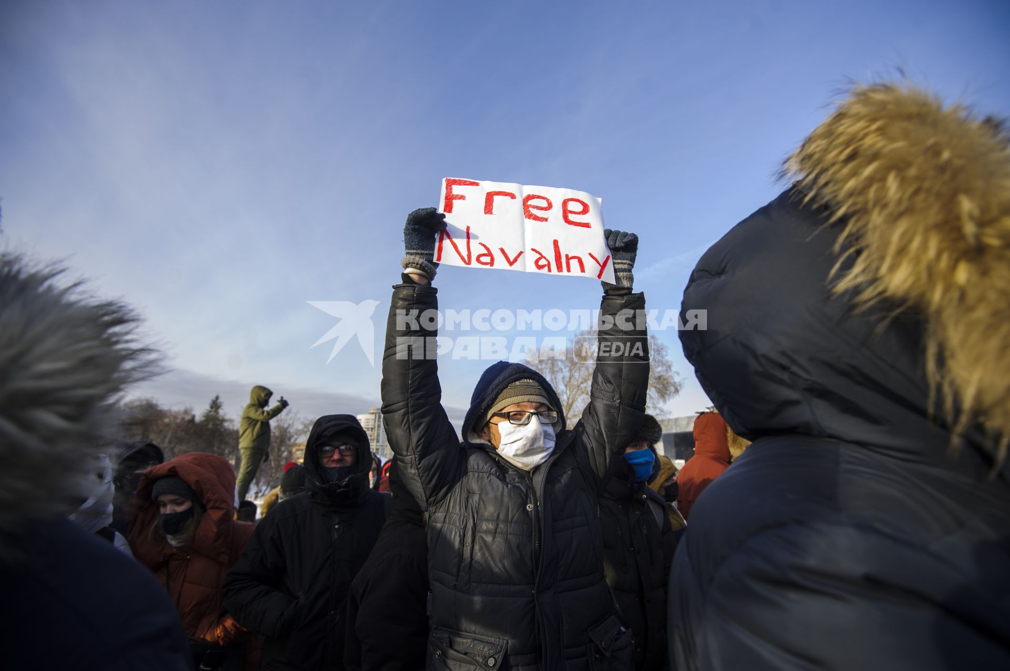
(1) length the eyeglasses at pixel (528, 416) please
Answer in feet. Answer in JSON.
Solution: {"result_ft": 0.5}
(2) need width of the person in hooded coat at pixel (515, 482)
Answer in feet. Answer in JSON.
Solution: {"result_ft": 1.5}
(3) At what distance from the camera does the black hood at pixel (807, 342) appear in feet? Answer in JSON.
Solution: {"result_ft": 2.0}
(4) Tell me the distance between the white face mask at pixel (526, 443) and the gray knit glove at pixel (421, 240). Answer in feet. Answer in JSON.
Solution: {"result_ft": 1.7}
